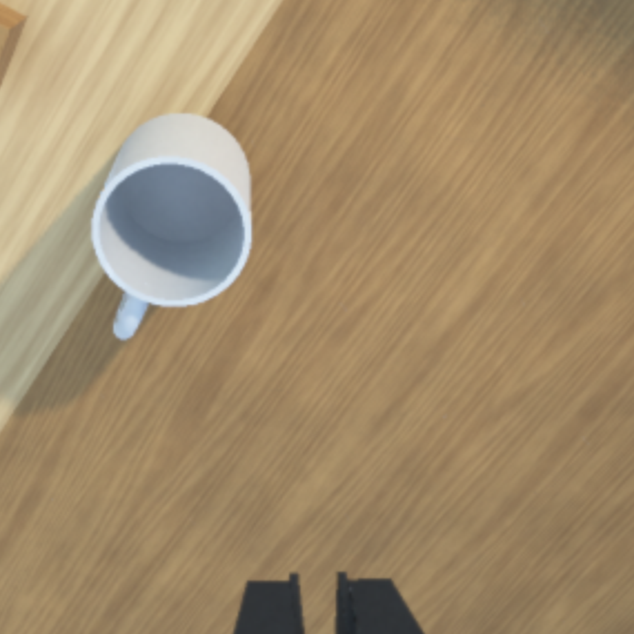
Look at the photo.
(1) Can you tell how far the mug located at (174,216) is from the camera? Roughly is fine. Spell it out.
Solution: forty-six centimetres
(2) Camera-to-surface at (532,599) range? Roughly is fine. Spell it out.
Solution: sixty centimetres
(3) Is the surface at (105,54) or the surface at (18,443) the nearer one?
Solution: the surface at (105,54)
(4) Work out how far the surface at (328,152) is from the camera's viewpoint. Roughly is fine. Spell it out.
Solution: forty-six centimetres
(5) How far does the camera sit from the surface at (339,241)? Roughly is fine. Spell it out.
Solution: forty-eight centimetres
